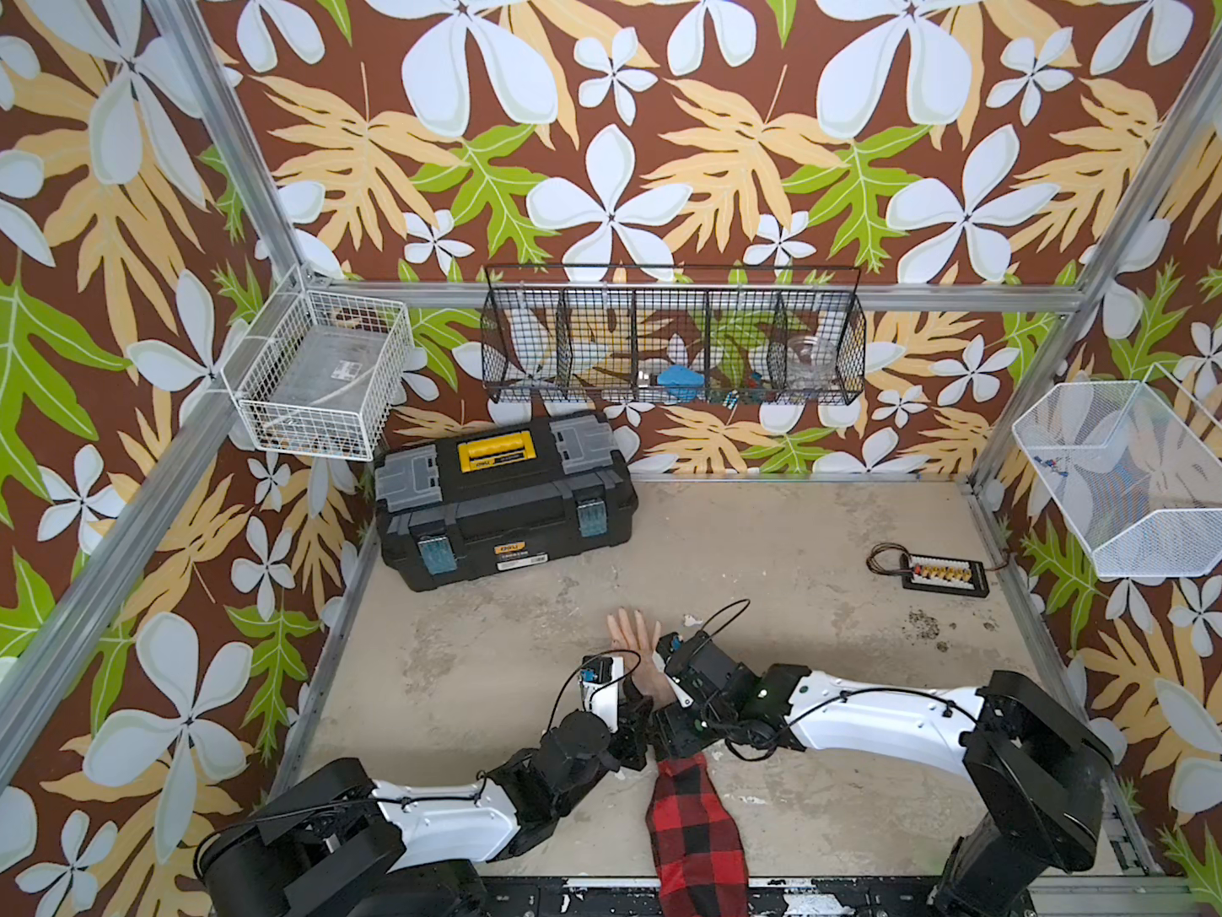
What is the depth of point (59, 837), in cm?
56.0
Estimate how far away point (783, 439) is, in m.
1.203
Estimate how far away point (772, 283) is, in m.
0.952
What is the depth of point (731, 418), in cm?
116.6
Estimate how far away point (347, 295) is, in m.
0.925
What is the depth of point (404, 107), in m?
0.769
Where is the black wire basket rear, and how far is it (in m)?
(608, 335), 0.995 m
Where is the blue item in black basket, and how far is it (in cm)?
(683, 384), 95.8 cm
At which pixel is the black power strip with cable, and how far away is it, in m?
(945, 575), 1.070 m
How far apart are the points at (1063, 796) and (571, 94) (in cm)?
89.1
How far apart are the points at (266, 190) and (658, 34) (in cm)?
55.1
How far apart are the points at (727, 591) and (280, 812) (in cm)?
74.2
